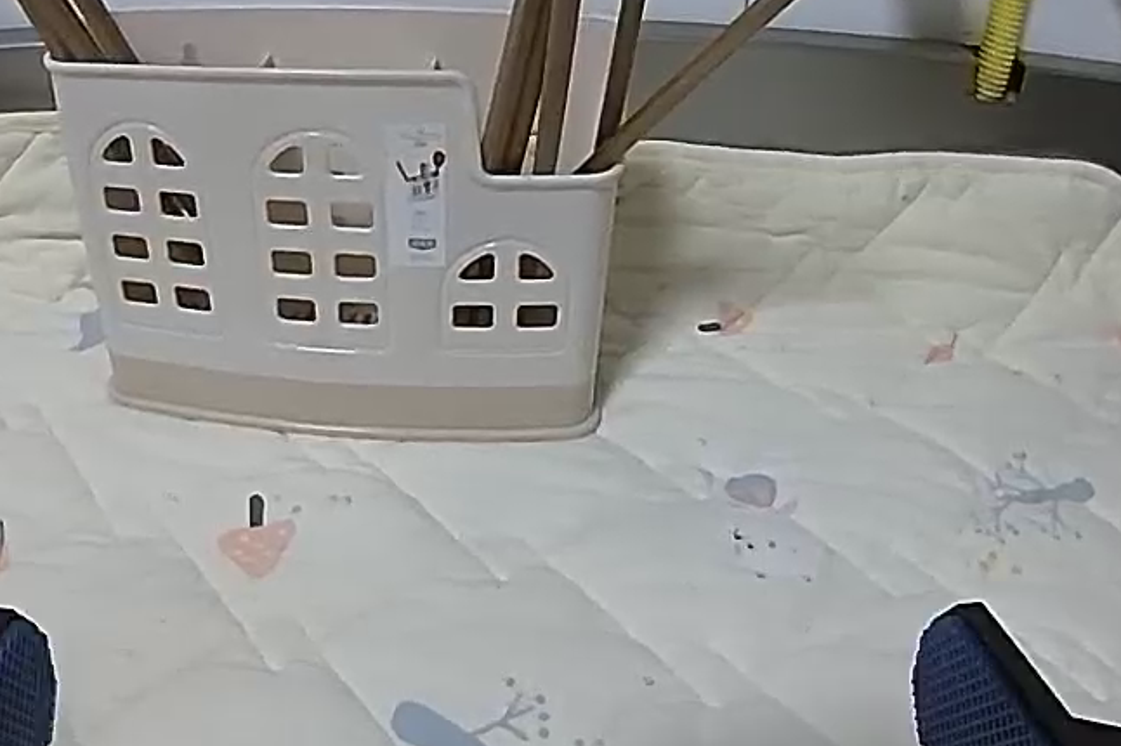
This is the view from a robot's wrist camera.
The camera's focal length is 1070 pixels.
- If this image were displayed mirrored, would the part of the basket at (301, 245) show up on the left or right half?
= right
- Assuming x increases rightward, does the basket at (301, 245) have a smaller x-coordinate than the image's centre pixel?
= yes
